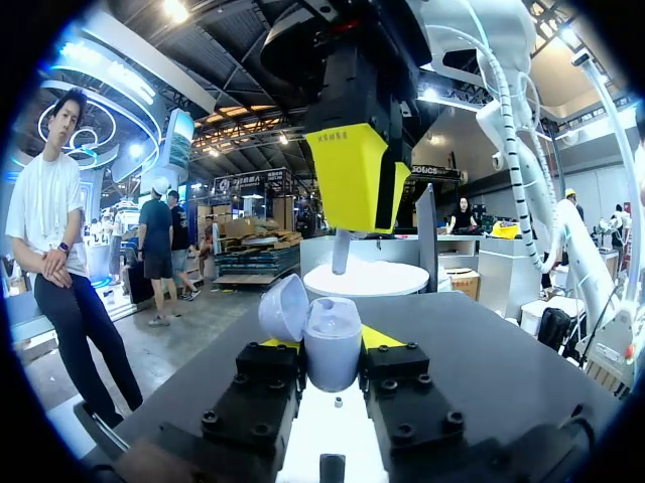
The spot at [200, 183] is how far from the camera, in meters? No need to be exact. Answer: The spot at [200, 183] sits about 4.9 m away.
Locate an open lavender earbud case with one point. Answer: [332, 343]
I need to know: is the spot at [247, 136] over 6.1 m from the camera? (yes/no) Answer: No
